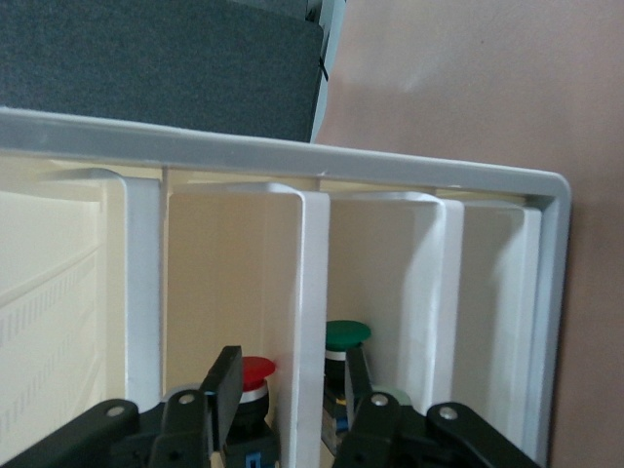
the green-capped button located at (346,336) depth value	239 mm
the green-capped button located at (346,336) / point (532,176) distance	140 mm
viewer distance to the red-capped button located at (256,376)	186 mm
